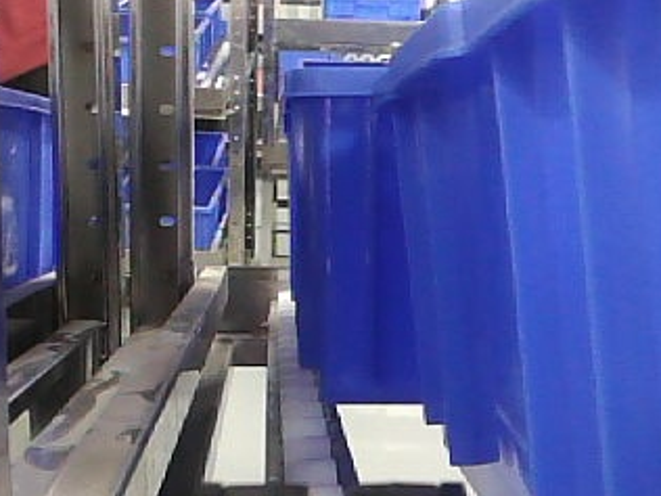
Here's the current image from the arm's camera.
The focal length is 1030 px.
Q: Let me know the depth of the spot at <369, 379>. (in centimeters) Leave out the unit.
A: 52.2
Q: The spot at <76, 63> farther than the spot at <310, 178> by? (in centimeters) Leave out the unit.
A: 33.7
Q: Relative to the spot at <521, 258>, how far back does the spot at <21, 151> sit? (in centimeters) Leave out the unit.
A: 56.8
